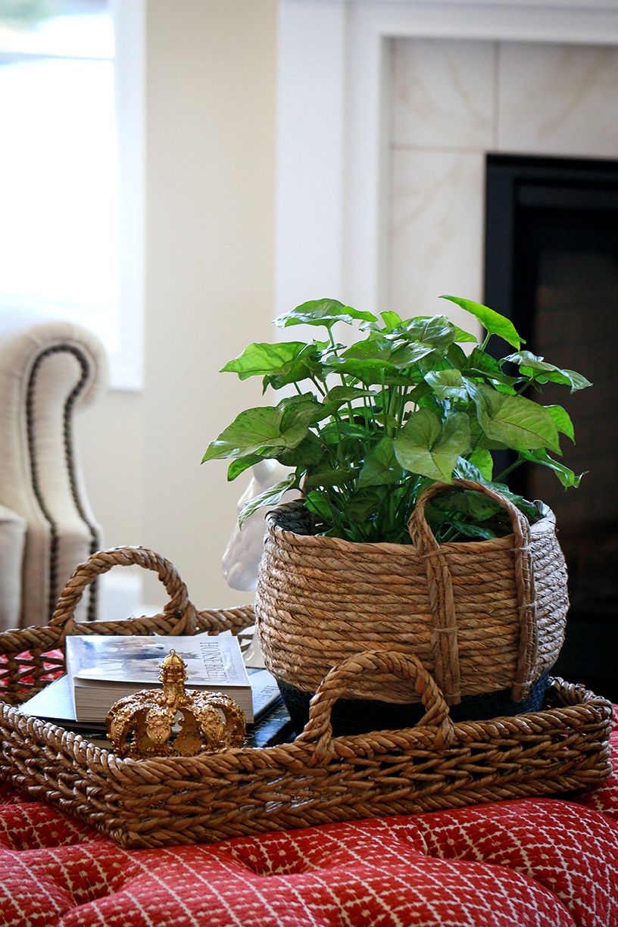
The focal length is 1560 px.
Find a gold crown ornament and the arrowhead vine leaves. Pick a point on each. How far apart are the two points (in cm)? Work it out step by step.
Gold crown ornament: at (174, 719), depth ≈ 126.2 cm
Arrowhead vine leaves: at (395, 419), depth ≈ 140.7 cm
Difference across the image ≈ 31.0 cm
Depth difference = 140.7 − 126.2 = 14.5 cm
Total distance = √(difference across the image² + depth difference²) = √(31.0² + 14.5²) = 34.2 cm
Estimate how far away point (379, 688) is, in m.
1.266
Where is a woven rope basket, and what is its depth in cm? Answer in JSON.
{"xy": [414, 603], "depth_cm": 125.8}
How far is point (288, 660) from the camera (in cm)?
130.9
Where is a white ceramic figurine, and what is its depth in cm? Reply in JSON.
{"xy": [251, 529], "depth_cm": 165.3}
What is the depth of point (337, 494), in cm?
138.0
